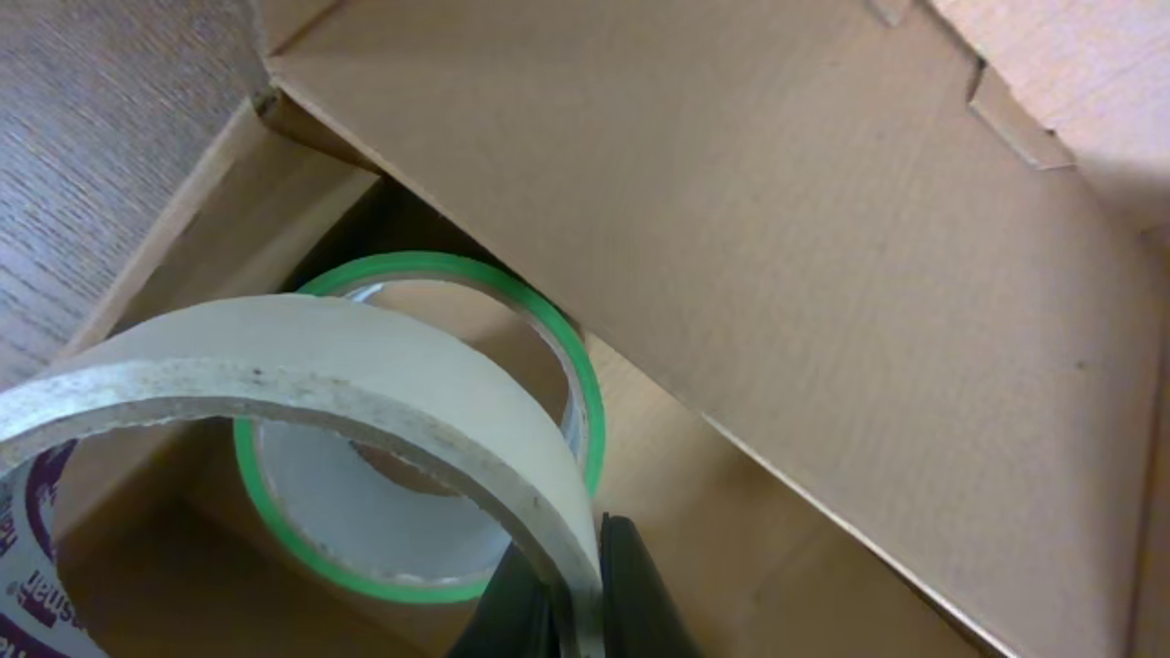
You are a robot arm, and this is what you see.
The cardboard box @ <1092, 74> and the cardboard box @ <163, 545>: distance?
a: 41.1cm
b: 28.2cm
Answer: b: 28.2cm
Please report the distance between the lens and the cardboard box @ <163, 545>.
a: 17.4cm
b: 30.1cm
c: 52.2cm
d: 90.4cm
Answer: a: 17.4cm
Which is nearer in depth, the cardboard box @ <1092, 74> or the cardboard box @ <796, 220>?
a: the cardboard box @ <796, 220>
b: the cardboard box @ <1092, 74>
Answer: a: the cardboard box @ <796, 220>
